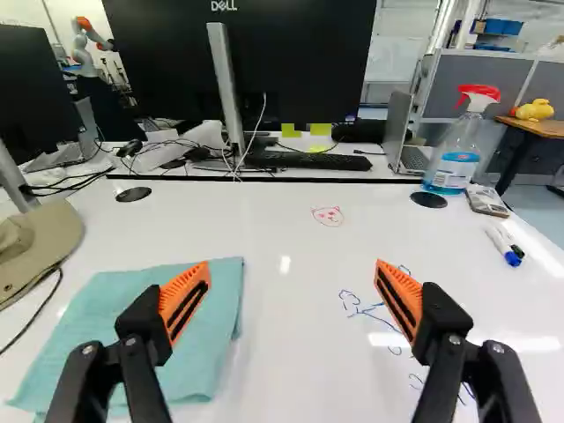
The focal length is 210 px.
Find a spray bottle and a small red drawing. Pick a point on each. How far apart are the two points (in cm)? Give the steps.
Spray bottle: pixel (457, 146), depth ≈ 53.9 cm
Small red drawing: pixel (328, 216), depth ≈ 51.4 cm
Offset across the image ≈ 38.7 cm
Depth offset = 53.9 - 51.4 = 2.5 cm
Distance = √(offset across the image² + depth offset²) = √(38.7² + 2.5²) = 38.8 cm
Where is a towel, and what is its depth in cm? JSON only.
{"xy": [204, 344], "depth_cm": 25.9}
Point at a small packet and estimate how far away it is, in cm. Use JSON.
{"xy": [486, 201], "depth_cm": 54.8}
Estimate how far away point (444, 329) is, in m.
0.11
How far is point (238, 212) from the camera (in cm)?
52.2
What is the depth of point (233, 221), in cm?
49.3
